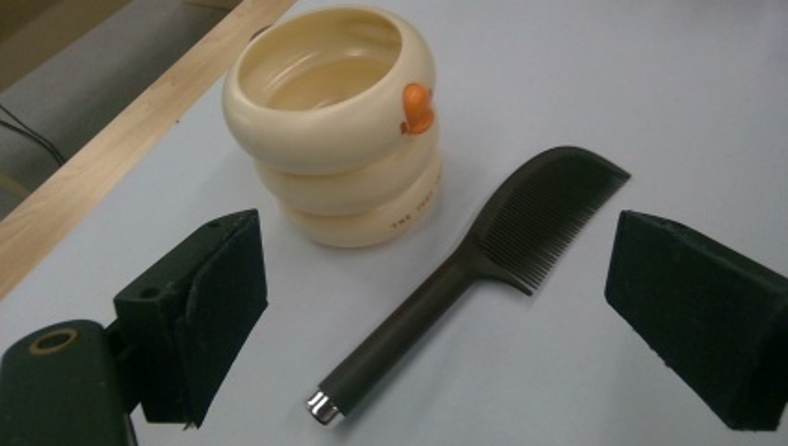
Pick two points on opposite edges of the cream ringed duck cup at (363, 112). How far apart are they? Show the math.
Real size ≈ 9.7 cm
Endpoints: (263, 178), (434, 66)
Size in pixels = √((434 - 263)² + (178 - 66)²) = 204 px
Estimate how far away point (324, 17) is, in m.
0.20
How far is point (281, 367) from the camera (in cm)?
20.6
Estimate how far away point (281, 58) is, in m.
0.21
